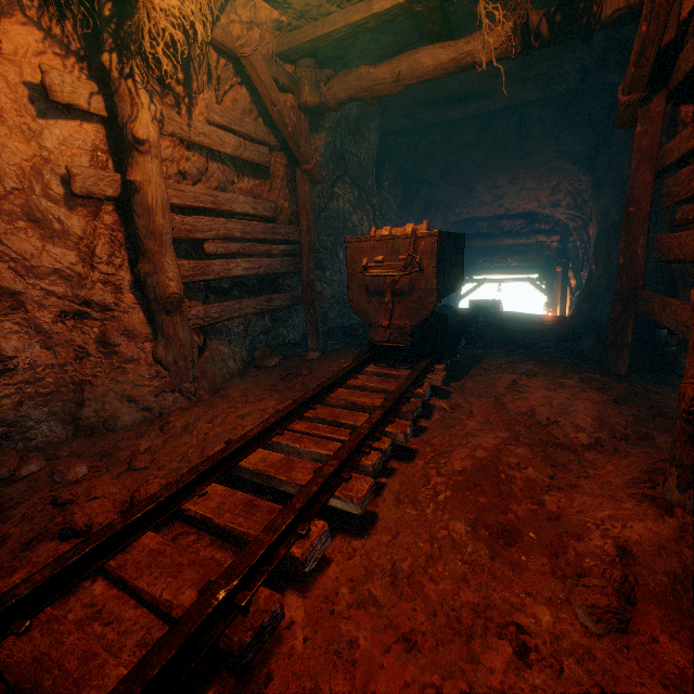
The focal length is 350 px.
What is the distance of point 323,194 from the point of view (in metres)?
6.91

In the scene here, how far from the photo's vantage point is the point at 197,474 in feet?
6.62

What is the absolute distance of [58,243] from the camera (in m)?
3.02

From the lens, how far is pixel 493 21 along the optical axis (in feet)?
15.8

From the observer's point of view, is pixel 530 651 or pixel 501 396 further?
pixel 501 396

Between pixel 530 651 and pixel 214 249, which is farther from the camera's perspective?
pixel 214 249

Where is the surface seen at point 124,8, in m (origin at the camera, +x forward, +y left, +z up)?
(2.87, 1.84, 2.80)

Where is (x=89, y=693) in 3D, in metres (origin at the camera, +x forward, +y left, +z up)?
(1.09, 0.81, -1.09)

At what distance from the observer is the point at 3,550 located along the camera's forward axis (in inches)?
70.2

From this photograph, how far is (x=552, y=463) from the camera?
8.16 ft

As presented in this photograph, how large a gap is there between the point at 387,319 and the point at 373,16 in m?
3.49

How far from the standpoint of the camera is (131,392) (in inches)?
135

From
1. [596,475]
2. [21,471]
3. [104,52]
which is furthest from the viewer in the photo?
[104,52]

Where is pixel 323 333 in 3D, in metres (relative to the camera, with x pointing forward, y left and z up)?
(7.30, 0.49, 0.29)

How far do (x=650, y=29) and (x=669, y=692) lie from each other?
4402 mm

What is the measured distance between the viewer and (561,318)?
7.59 m

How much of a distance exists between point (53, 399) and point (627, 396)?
5412mm

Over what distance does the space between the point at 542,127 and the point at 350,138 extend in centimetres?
441

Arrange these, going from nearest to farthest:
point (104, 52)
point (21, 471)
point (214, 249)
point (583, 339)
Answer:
point (21, 471)
point (104, 52)
point (214, 249)
point (583, 339)

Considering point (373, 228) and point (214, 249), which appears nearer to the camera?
point (373, 228)

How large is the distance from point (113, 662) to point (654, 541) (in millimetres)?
2277

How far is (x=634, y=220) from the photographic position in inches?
141

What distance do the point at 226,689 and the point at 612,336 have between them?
4540 mm
